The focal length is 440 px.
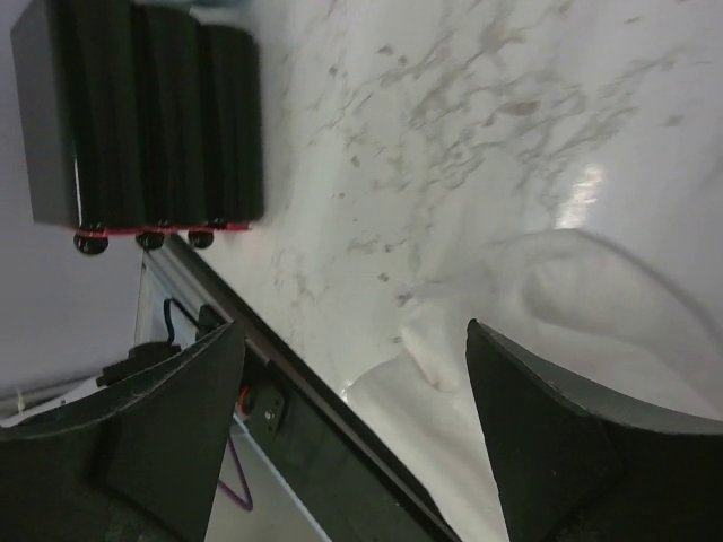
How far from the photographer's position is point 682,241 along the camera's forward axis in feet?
0.761

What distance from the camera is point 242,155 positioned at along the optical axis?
0.450 meters

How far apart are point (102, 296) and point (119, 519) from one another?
2.493 feet

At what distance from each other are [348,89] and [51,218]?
0.299 metres

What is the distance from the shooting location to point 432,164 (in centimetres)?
33.3

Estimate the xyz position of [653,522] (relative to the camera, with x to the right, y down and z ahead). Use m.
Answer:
(0.040, 0.034, 0.060)

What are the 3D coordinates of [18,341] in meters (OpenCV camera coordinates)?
(-0.523, 0.107, 0.671)

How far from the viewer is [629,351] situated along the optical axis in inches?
9.60

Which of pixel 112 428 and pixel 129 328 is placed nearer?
pixel 112 428

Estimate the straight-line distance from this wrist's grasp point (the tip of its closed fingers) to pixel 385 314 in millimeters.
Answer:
236

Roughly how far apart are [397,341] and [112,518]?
0.316 m

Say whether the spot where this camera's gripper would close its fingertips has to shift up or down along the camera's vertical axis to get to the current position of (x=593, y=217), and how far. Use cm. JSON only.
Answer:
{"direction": "up", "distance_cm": 5.3}

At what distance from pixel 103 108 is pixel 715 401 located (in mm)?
460

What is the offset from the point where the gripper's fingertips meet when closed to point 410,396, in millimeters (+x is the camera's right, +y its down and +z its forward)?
(34, 58, 130)

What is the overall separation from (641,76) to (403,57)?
16.8 centimetres

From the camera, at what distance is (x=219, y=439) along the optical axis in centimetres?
12.3

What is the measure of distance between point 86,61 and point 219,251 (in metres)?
0.265

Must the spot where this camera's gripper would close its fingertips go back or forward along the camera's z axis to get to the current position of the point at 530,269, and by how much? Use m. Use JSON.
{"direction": "forward", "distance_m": 0.138}

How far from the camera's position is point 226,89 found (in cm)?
43.1

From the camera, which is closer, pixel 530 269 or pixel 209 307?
pixel 530 269

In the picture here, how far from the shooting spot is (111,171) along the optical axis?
14.28 inches

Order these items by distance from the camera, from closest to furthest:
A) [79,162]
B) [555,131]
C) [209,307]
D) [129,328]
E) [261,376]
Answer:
[555,131] < [79,162] < [261,376] < [209,307] < [129,328]

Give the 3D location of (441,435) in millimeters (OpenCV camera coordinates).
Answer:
(48, 95, 256)

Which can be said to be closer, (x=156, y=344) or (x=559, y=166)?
(x=559, y=166)

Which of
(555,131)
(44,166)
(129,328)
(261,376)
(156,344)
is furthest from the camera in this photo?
(129,328)

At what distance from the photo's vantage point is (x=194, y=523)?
105mm

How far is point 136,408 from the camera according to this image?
3.18 inches
